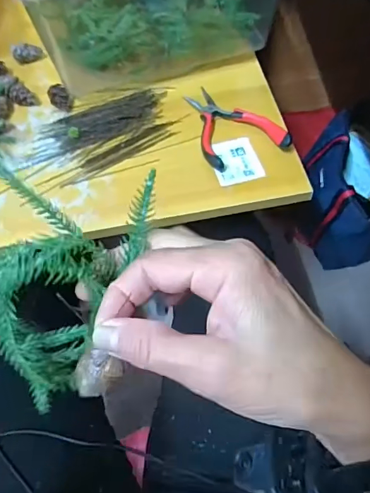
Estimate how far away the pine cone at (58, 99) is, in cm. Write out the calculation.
Edges: (51, 85), (69, 112)
Real size across the view ≈ 3.8 cm
Size in the image = √((69 − 51)² + (112 − 85)²) = 32 px
Focal length ≈ 440 px
Depth = focal length × real size / size in the image = 440 × 3.8 / 32 = 52.2 cm
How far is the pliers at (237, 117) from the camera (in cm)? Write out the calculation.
Edges: (204, 157), (286, 130)
Real size across the view ≈ 9.8 cm
Size in the image = √((286 − 204)² + (157 − 130)²) = 86 px
Depth = focal length × real size / size in the image = 440 × 9.8 / 86 = 50.1 cm
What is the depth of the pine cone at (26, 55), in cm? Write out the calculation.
Edges: (11, 54), (45, 54)
Real size across the view ≈ 4.3 cm
Size in the image = 45 − 11 = 34 px
Depth = focal length × real size / size in the image = 440 × 4.3 / 34 = 55.6 cm
